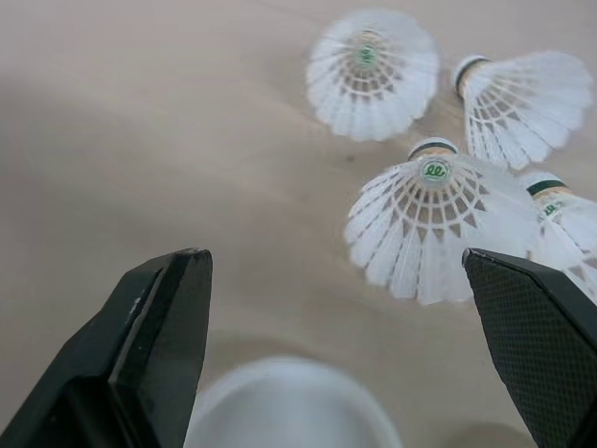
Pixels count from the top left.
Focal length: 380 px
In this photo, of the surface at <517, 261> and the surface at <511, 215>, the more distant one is the surface at <511, 215>.
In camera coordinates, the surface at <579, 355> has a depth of 6.0 centimetres.
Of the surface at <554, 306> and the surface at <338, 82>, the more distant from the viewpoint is the surface at <338, 82>.
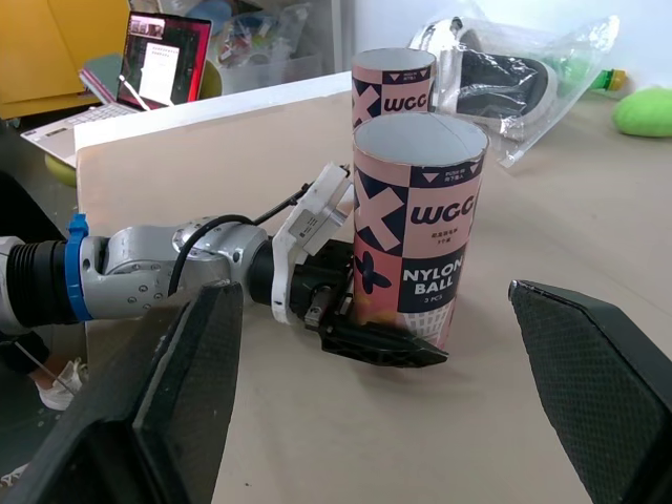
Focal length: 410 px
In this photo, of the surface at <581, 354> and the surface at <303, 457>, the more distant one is the surface at <303, 457>.
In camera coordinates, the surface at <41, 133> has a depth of 103.2 centimetres.
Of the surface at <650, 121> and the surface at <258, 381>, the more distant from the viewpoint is the surface at <650, 121>.
